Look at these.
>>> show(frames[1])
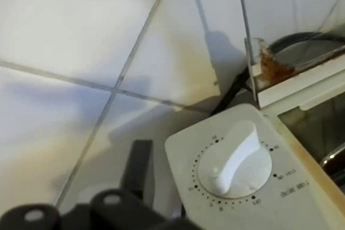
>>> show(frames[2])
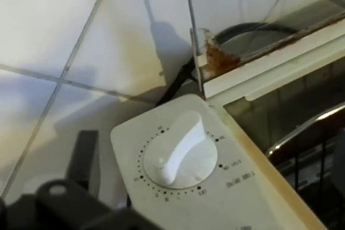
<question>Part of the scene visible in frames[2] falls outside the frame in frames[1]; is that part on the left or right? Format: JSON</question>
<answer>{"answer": "right"}</answer>
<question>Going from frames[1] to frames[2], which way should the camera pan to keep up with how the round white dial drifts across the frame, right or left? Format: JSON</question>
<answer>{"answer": "left"}</answer>
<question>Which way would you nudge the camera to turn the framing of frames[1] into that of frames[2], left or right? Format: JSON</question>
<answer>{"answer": "right"}</answer>
